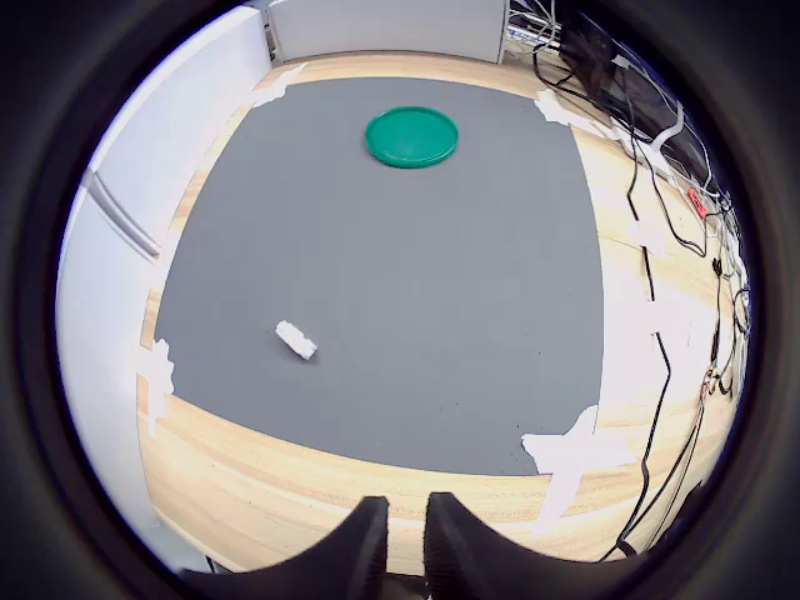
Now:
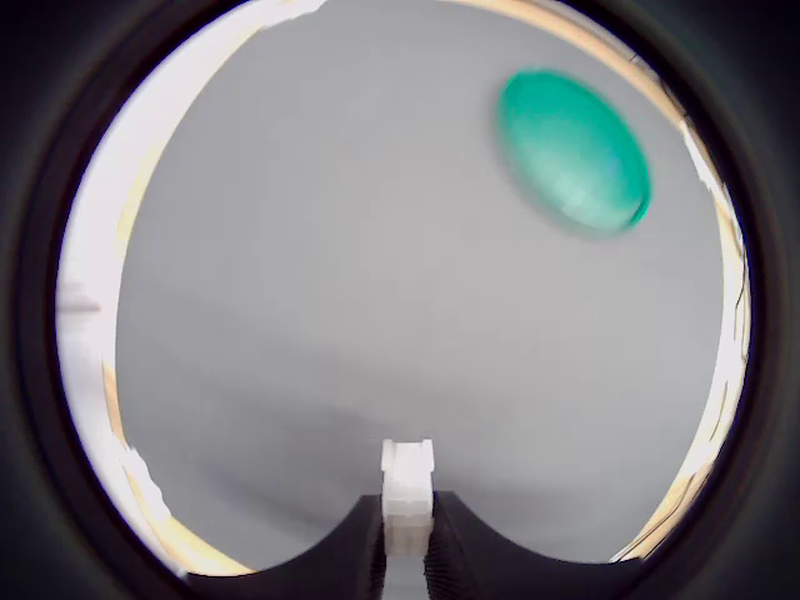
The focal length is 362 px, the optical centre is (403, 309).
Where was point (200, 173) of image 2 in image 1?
[241, 174]
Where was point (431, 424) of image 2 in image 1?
[347, 249]
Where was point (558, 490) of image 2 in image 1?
[435, 290]
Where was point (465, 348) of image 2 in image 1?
[359, 215]
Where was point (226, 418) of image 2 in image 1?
[247, 273]
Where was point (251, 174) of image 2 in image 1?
[269, 171]
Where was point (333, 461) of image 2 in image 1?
[300, 278]
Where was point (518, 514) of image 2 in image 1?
[410, 307]
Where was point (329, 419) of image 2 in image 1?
[300, 256]
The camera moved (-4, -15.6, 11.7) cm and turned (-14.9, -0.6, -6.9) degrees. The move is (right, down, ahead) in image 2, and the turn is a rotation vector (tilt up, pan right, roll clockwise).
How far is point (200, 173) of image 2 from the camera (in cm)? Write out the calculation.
Match in image 1: (241, 174)
Lens distortion: too large to triangulate
Depth ≈ 12.3 cm
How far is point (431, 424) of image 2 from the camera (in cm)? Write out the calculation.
Match in image 1: (347, 249)
Lens distortion: small
Corrected for the turn = (347, 249) rotated by (14.9, 0.6, 6.9) degrees = (361, 139)
Parallax in y = 139 - 424 = -285 px
Pixels from centre = 139 - 309 = -170 px
Depth = (focal length × move down - pixels from centre × move ahead) / parallax = (362 × (-15.6) - (-170) × 11.7) / (-285) = (-5647.2 - (-1989)) / (-285) = -3658.2 / (-285) = 12.8 cm
